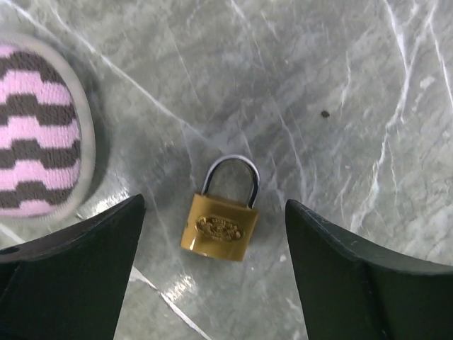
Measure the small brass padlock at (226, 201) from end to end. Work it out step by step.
Actual size ≈ 5.8 cm
Endpoints: (211, 256), (240, 155)
Size in the image = √((240 − 211)² + (256 − 155)²) = 105 px
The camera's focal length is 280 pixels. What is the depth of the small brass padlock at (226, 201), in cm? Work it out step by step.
Distance from the camera = focal length × actual size ÷ size in the image = 280 × 5.8 ÷ 105 = 15.5 cm
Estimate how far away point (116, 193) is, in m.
0.15
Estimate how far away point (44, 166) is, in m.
0.13
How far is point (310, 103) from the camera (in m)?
0.15
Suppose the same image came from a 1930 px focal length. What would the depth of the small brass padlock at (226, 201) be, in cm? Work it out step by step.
Distance from the camera = focal length × actual size ÷ size in the image = 1930 × 5.8 ÷ 105 = 106.6 cm
